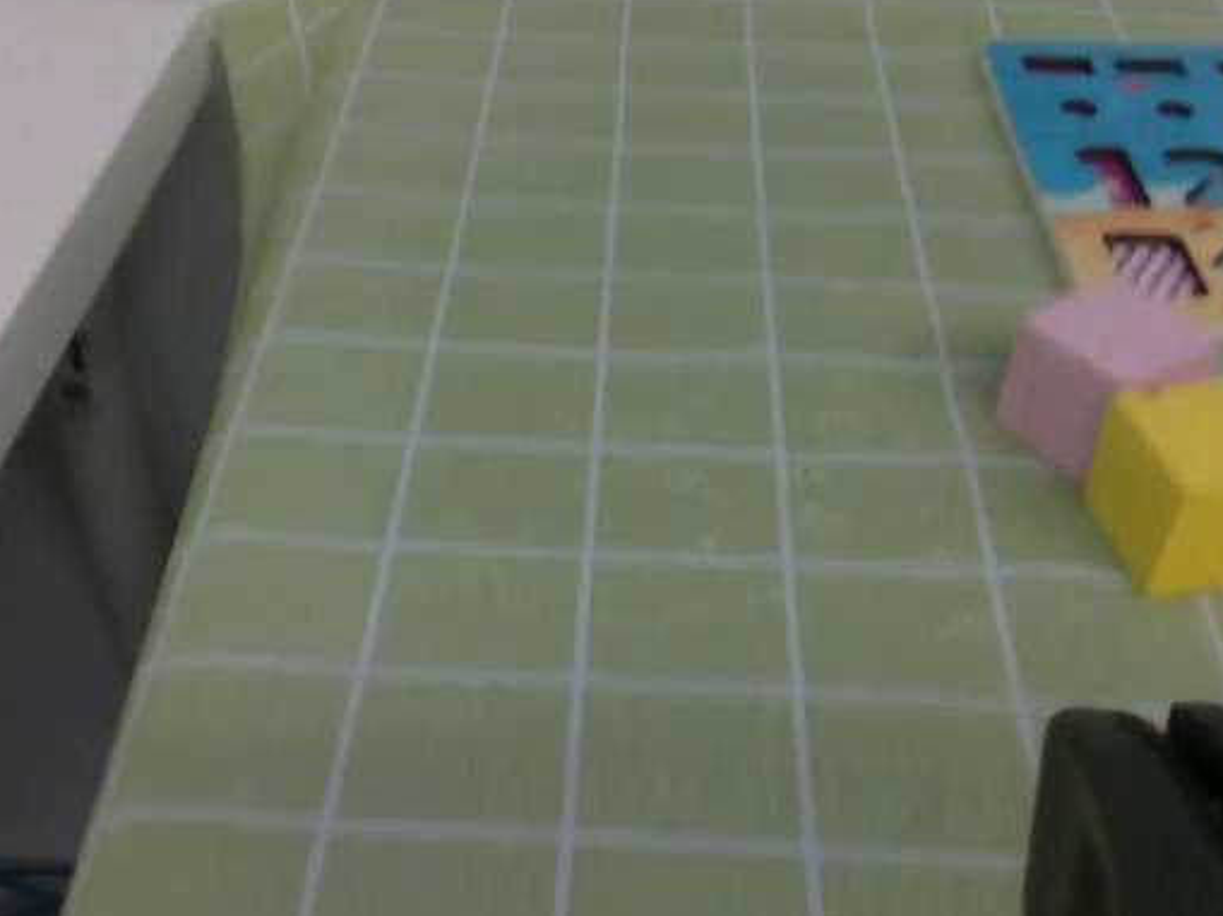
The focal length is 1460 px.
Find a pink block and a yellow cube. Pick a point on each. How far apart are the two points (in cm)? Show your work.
Pink block: pixel (1104, 340), depth ≈ 37.9 cm
Yellow cube: pixel (1204, 484), depth ≈ 33.7 cm
Difference in the image plane ≈ 3.7 cm
Depth difference = 37.9 - 33.7 = 4.2 cm
Total distance = √(difference in the image plane² + depth difference²) = √(3.7² + 4.2²) = 5.6 cm
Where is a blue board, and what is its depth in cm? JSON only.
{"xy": [1156, 128], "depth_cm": 54.6}
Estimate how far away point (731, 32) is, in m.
0.622
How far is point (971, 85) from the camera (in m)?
0.583
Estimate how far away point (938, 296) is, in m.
0.464
